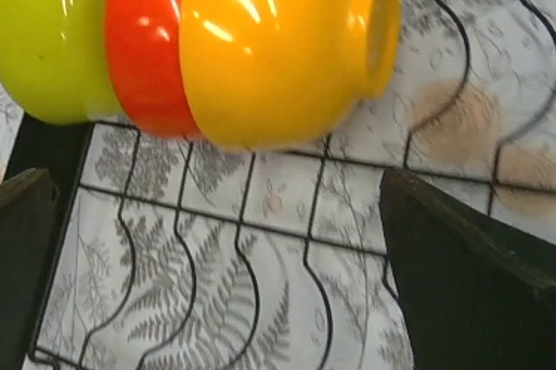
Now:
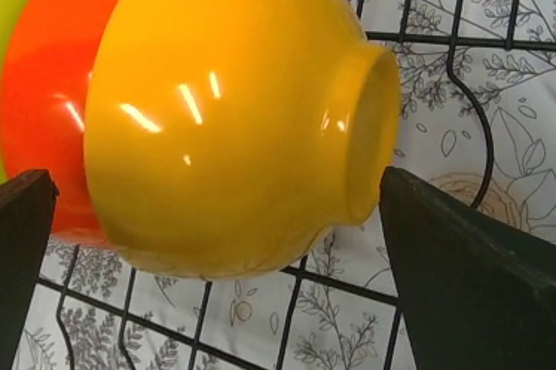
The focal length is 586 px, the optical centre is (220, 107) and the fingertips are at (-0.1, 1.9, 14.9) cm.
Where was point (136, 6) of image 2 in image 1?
out of view
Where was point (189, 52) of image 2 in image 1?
out of view
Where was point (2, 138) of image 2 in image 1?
[108, 43]
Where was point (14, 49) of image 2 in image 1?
out of view
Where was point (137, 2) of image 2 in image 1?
out of view
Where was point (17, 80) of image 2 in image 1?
out of view
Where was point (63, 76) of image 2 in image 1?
out of view
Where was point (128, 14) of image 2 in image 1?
out of view
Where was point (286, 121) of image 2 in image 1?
[321, 23]
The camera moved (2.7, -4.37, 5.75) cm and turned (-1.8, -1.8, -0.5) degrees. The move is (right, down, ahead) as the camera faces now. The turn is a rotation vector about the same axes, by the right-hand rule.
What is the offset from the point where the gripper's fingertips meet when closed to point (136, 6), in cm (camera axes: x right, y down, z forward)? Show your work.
In image 1: out of view, so can't triangulate
Estimated depth ≈ 15.0 cm
Right of the camera = (x - centre x) · depth / focal length = (136 - 220) · 15.0 / 586 = -2.2 cm
Down from the camera = (y - centre y) · depth / focal length = (6 - 107) · 15.0 / 586 = -2.6 cm
From the fingertips = (right, down, depth) - fingertips = (-2.2, -2.6, 15.0) - (-0.1, 1.9, 14.9) = (-2.1, -4.5, 0.1) cm
Between the fingers? no
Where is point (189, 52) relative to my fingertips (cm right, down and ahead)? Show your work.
In image 1: out of view, so can't triangulate
Estimated depth ≈ 14.4 cm
Right of the camera = (x - centre x) · depth / focal length = (189 - 220) · 14.4 / 586 = -0.8 cm
Down from the camera = (y - centre y) · depth / focal length = (52 - 107) · 14.4 / 586 = -1.4 cm
From the fingertips = (right, down, depth) - fingertips = (-0.8, -1.4, 14.4) - (-0.1, 1.9, 14.9) = (-0.7, -3.3, -0.5) cm
Between the fingers? no
